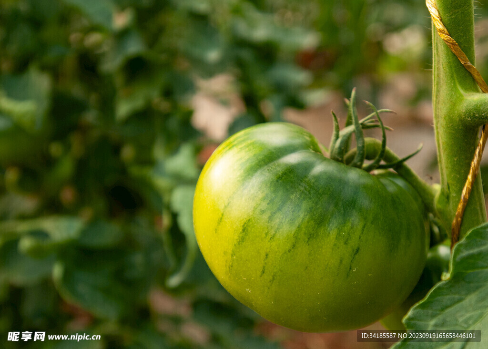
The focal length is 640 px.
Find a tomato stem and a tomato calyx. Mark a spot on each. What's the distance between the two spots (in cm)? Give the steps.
Tomato stem: at (401, 170), depth ≈ 22.1 cm
Tomato calyx: at (362, 142), depth ≈ 21.3 cm
Gap in the image plane ≈ 1.7 cm
Depth gap = 22.1 - 21.3 = 0.8 cm
Total distance = √(gap in the image plane² + depth gap²) = √(1.7² + 0.8²) = 1.9 cm
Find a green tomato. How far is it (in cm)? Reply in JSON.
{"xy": [306, 231], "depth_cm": 19.6}
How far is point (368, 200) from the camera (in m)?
0.20
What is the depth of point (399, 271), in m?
0.20
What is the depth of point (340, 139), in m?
0.22
